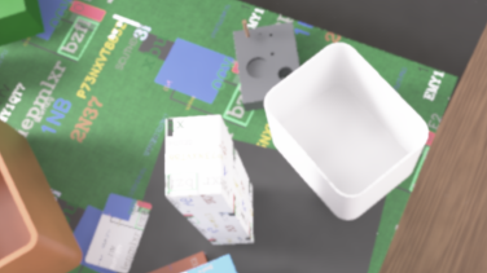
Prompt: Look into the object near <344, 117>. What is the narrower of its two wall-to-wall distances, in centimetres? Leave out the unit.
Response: 11

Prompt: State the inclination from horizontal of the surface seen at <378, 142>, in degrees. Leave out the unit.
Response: 0

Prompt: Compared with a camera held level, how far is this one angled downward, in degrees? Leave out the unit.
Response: 67

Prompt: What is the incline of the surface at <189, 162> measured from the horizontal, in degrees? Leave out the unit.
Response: 0

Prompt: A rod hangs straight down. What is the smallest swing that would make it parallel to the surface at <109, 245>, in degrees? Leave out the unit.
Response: 90

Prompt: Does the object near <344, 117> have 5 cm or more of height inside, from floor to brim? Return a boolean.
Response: true

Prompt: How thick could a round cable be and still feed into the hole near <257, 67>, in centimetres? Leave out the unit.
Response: 3

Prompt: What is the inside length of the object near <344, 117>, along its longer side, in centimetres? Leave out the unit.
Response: 14

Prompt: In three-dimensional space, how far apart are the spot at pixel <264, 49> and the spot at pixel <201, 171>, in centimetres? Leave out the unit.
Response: 29

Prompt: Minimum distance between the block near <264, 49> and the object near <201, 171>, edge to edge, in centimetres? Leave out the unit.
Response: 10

